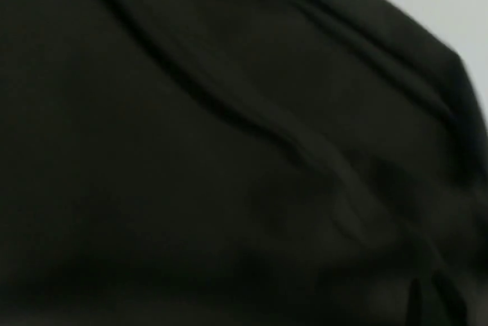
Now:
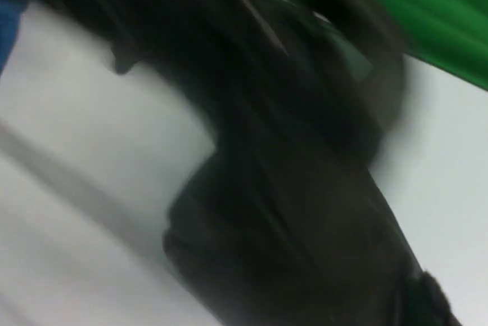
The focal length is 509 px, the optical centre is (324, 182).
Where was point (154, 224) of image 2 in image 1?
out of view
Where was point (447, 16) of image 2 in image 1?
out of view
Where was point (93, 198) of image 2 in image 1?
out of view
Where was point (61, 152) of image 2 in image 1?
out of view
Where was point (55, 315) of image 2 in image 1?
out of view
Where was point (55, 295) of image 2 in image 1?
out of view
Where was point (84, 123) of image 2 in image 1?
out of view
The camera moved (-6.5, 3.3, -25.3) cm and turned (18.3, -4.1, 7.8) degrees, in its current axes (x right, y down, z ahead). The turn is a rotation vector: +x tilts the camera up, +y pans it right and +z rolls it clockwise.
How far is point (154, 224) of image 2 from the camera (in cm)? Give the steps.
Match in image 1: out of view, so can't triangulate
Depth by eye ≈ 51.1 cm
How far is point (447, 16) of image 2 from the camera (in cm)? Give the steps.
Match in image 1: out of view, so can't triangulate
Depth by eye ≈ 54.3 cm
